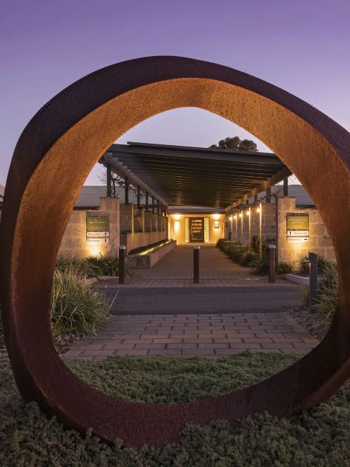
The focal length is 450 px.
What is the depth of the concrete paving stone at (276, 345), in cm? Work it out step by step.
Endpoints: (260, 346), (292, 345)
Actual size ≈ 37.6 cm
Apparent size = √((292 − 260)² + (346 − 345)²) = 32 px
Depth = focal length × actual size / apparent size = 450 × 37.6 / 32 = 528.8 cm
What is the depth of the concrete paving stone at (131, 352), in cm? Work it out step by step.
Endpoints: (115, 352), (148, 352)
Actual size ≈ 37.4 cm
Apparent size = 148 − 115 = 33 px
Depth = focal length × actual size / apparent size = 450 × 37.4 / 33 = 510.0 cm
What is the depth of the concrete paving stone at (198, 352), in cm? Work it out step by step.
Endpoints: (182, 352), (215, 352)
Actual size ≈ 36.4 cm
Apparent size = 215 − 182 = 33 px
Depth = focal length × actual size / apparent size = 450 × 36.4 / 33 = 496.4 cm
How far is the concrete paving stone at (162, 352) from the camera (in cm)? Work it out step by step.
Endpoints: (147, 351), (182, 352)
Actual size ≈ 39.0 cm
Apparent size = √((182 − 147)² + (352 − 351)²) = 35 px
Depth = focal length × actual size / apparent size = 450 × 39.0 / 35 = 501.4 cm
